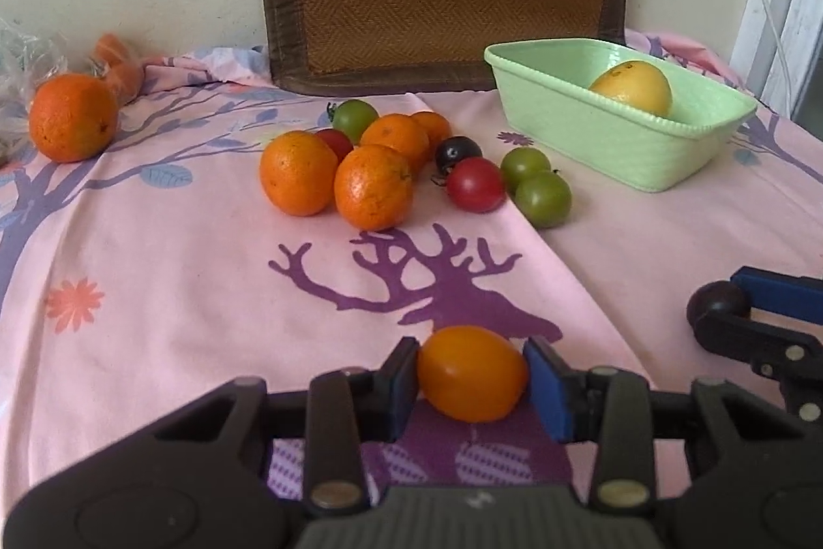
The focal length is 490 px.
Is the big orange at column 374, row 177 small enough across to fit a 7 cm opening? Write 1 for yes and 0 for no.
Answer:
1
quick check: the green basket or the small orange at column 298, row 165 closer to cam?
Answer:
small orange
